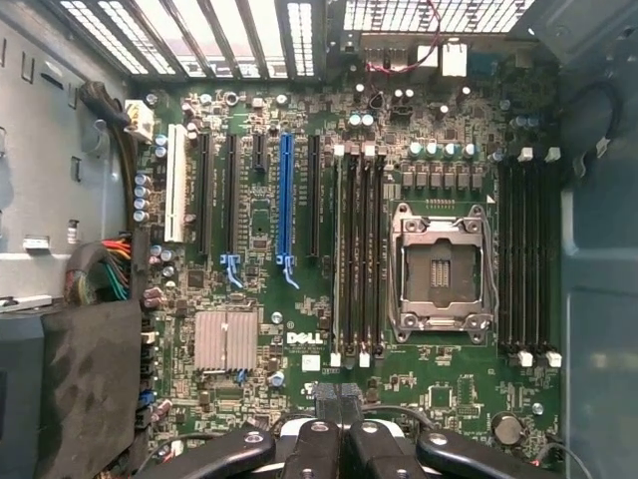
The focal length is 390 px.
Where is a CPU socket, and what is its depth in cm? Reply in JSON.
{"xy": [437, 271], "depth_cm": 29.3}
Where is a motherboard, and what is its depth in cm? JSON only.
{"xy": [357, 230], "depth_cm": 29.6}
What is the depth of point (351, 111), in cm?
30.1
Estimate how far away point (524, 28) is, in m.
0.26
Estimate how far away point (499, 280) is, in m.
0.29
